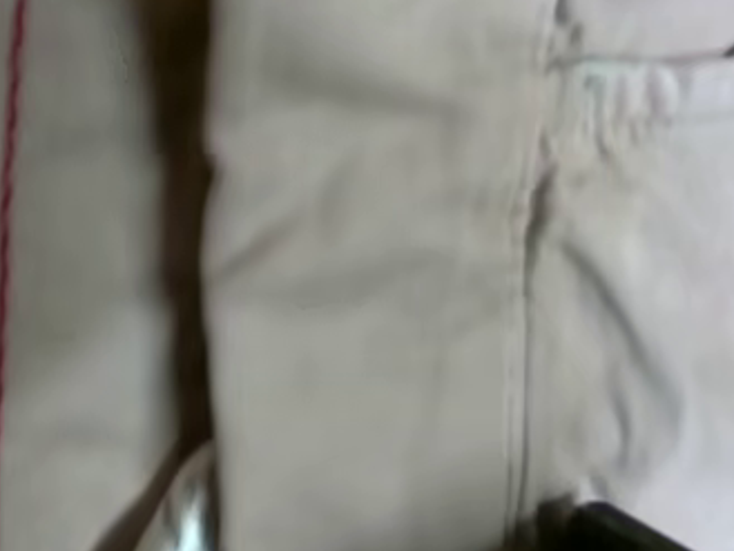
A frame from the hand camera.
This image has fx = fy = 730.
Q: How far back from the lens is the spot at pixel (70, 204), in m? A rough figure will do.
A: 0.09 m
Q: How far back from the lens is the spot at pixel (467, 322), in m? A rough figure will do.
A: 0.11 m
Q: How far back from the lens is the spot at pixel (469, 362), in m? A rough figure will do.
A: 0.11 m
